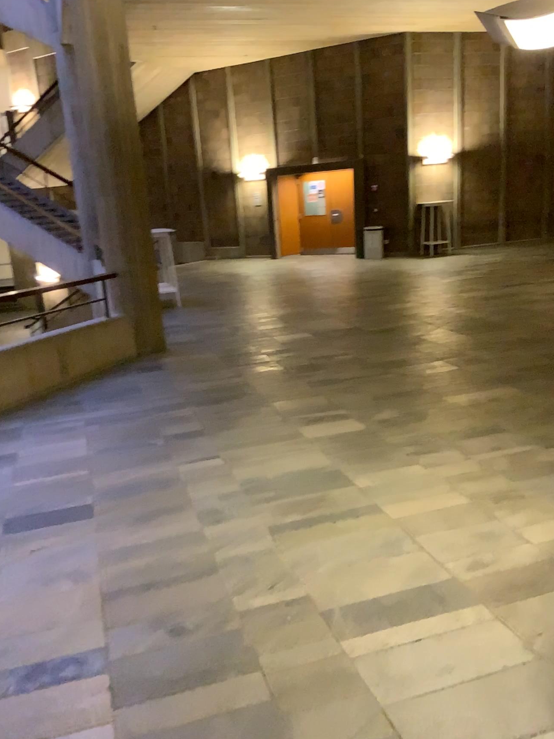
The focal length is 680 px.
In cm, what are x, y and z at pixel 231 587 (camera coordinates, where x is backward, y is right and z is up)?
(-287, -19, -92)

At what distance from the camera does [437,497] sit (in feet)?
11.7

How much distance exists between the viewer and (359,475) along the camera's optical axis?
392 cm

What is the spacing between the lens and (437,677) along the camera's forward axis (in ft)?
7.36

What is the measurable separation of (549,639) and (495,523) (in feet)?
2.88

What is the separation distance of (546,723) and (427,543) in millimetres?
1122

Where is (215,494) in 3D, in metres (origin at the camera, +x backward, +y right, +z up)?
(-3.78, -0.34, -0.69)

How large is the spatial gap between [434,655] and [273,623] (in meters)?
0.61

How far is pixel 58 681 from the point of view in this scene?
7.79 ft

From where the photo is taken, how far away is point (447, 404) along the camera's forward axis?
16.3ft

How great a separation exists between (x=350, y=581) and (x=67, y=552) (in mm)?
1372

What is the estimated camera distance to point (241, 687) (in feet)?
7.45

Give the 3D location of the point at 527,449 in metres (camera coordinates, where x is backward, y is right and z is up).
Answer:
(-4.10, 1.51, -0.48)

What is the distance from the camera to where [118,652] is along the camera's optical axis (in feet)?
8.20

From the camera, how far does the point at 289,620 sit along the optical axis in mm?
2619

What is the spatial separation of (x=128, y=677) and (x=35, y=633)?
1.71 ft

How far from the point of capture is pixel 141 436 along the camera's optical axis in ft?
15.8

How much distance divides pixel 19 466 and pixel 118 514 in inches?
45.9
